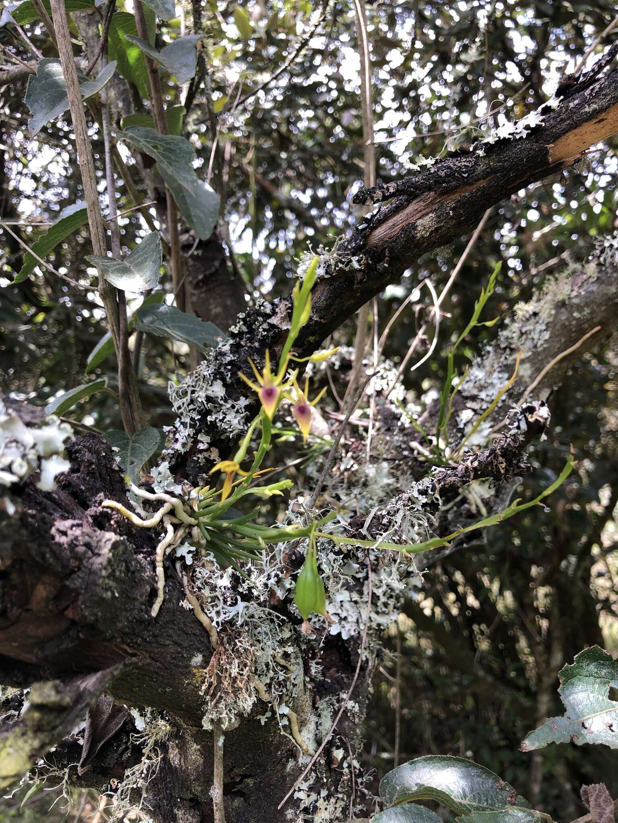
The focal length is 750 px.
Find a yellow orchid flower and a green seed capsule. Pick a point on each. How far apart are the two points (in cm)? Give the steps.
Yellow orchid flower: at (265, 386), depth: about 20.8 cm
Green seed capsule: at (310, 588), depth: about 22.0 cm
Difference in the image plane: about 6.1 cm
Depth difference = 22.0 - 20.8 = 1.2 cm
Straight-line distance = sqrt(difference in the image plane^2 + depth difference^2) = sqrt(6.1^2 + 1.2^2) = 6.2 cm
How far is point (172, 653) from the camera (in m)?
0.243
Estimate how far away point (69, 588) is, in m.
0.207
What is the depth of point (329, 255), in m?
0.307
